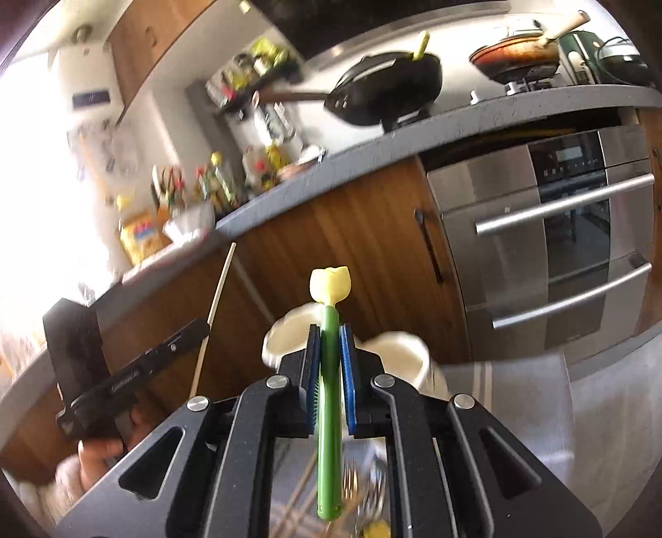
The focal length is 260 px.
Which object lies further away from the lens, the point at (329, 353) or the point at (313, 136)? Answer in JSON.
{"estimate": "point at (313, 136)"}
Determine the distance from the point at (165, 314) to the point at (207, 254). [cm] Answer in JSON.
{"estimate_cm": 17.7}
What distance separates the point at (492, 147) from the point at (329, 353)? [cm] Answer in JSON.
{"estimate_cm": 43.6}
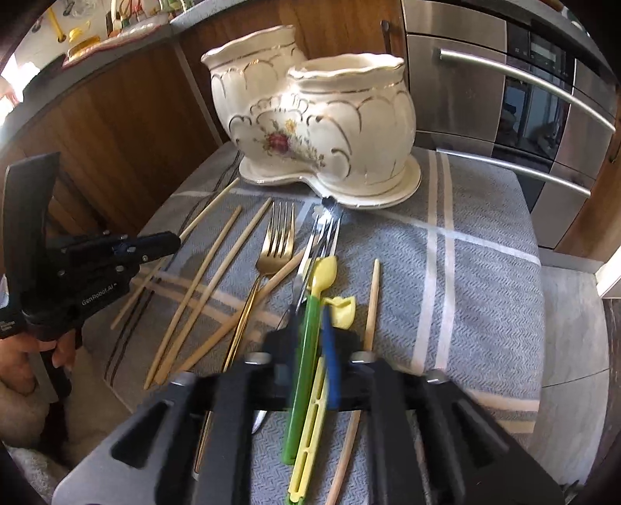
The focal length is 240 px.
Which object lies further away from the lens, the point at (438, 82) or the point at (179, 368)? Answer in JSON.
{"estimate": "point at (438, 82)"}
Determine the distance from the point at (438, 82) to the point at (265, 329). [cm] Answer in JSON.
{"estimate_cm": 48.0}
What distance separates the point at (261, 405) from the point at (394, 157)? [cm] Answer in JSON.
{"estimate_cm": 15.7}
